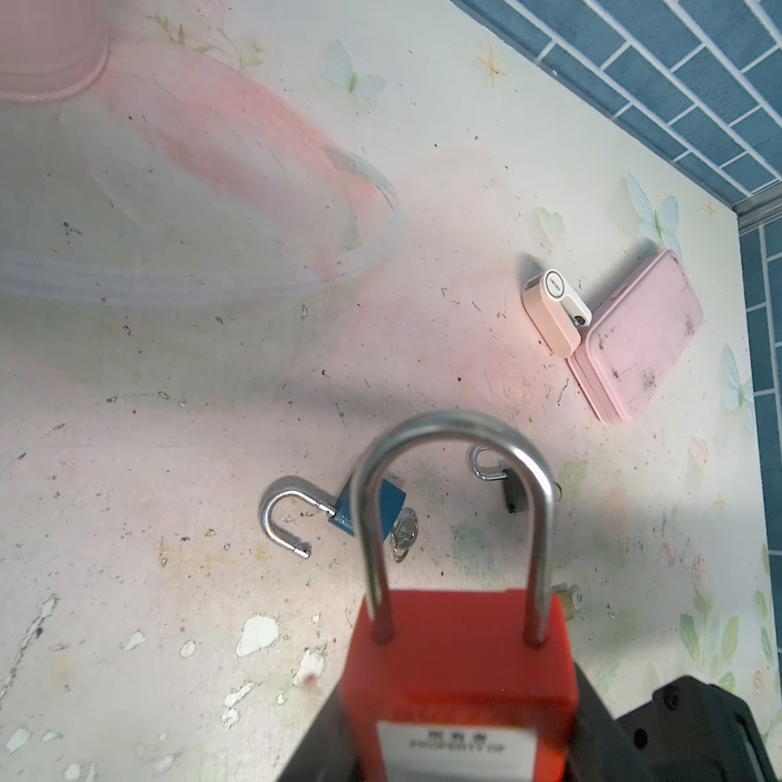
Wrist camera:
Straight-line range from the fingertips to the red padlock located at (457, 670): 25 mm.
